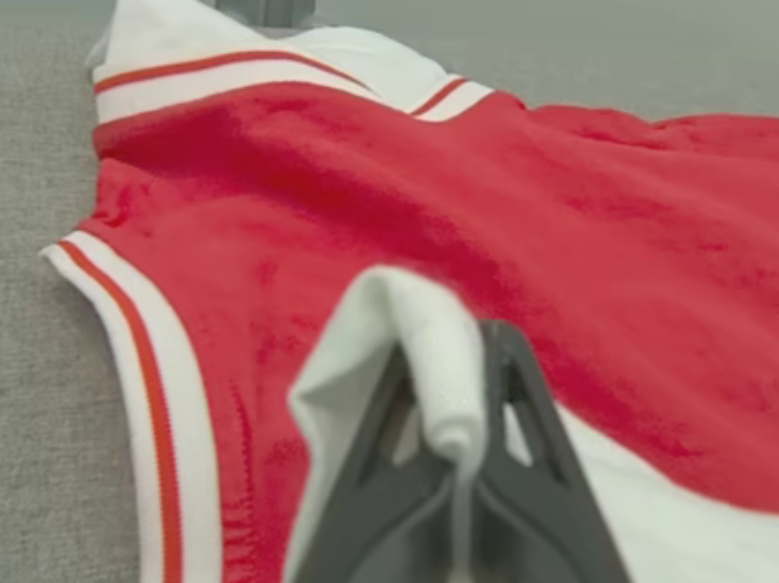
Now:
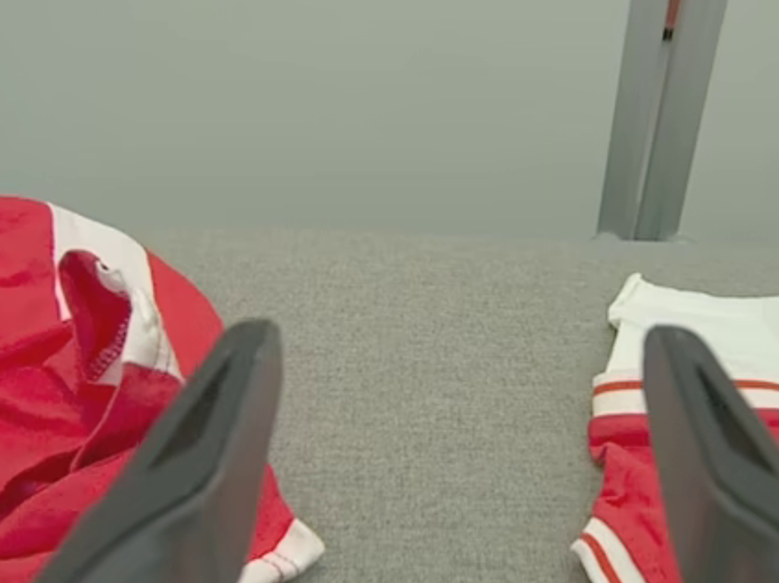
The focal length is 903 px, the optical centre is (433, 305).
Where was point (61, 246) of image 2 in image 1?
out of view
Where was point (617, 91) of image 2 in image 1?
out of view
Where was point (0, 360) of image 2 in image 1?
out of view
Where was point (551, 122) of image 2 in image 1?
out of view
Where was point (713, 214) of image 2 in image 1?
out of view
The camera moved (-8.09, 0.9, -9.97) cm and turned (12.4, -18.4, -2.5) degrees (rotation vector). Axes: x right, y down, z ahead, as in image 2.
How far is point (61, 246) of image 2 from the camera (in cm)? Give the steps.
Same point in image 1: out of view, so can't triangulate
Depth by eye: about 38.0 cm
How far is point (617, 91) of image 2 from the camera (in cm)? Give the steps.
Same point in image 1: out of view, so can't triangulate
Depth by eye: about 77.0 cm
